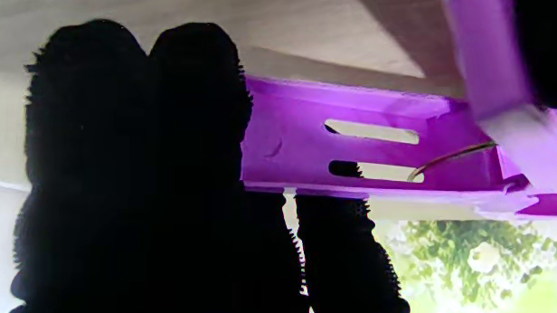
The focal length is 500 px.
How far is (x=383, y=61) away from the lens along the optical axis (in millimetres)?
134

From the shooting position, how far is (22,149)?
27.6cm

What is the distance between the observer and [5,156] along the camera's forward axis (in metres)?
0.297

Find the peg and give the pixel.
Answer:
(372, 146)

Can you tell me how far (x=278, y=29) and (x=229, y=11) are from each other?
14 millimetres

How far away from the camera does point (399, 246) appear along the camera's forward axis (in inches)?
22.19

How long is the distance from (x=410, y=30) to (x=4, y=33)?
105 millimetres

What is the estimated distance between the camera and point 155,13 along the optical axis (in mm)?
115

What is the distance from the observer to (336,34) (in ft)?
0.392

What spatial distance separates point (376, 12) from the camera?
0.107 meters

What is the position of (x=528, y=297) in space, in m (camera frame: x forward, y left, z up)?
(0.508, -0.258, -0.144)

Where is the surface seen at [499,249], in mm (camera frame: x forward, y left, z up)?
(523, -235, -97)

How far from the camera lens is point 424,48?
0.410 ft
